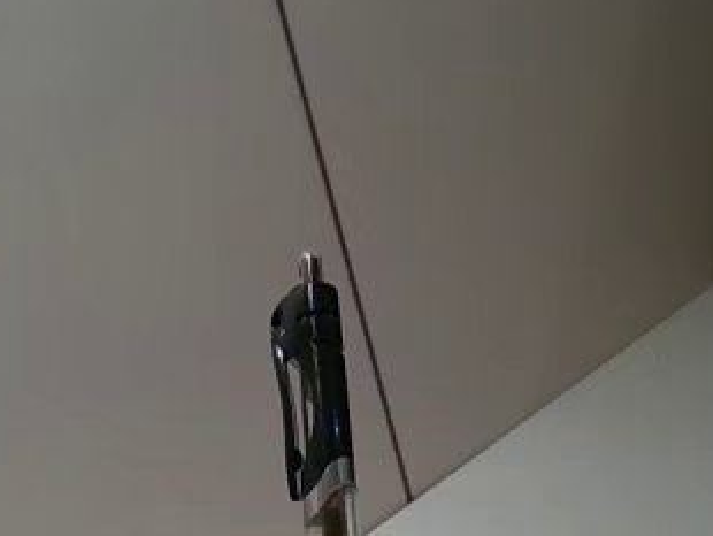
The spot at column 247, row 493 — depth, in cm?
About 55.6cm from the camera.
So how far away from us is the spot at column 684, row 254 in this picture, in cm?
I'd say 85.9cm.
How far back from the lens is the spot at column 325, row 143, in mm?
I'd estimate 578mm.
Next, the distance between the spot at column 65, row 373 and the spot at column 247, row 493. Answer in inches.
5.8in
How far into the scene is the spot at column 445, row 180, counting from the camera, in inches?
I'd estimate 25.5in.
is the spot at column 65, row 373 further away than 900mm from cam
no
